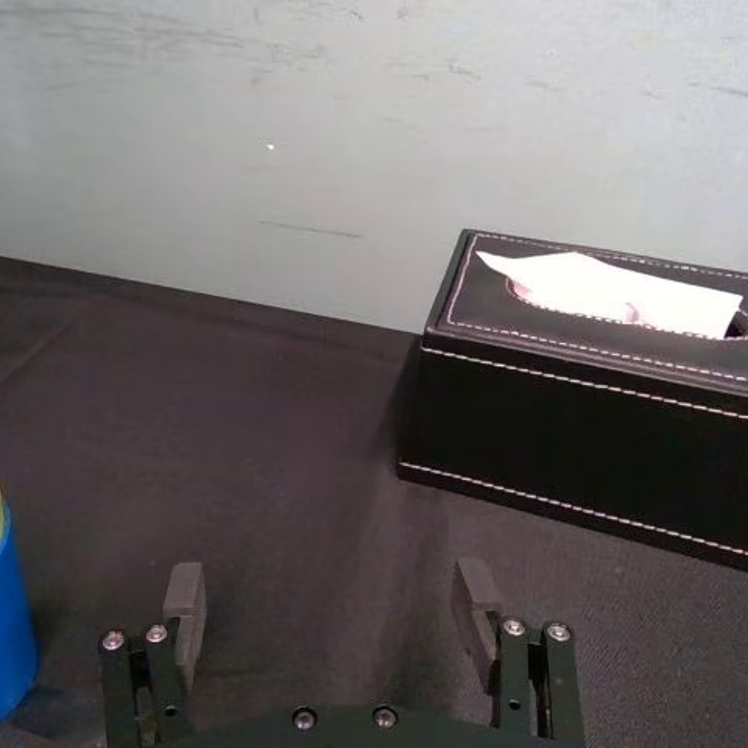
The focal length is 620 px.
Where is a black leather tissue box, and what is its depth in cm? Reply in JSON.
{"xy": [635, 432], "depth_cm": 26.8}
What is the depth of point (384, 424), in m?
0.370
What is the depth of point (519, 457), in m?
0.298
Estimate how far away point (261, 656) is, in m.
0.252
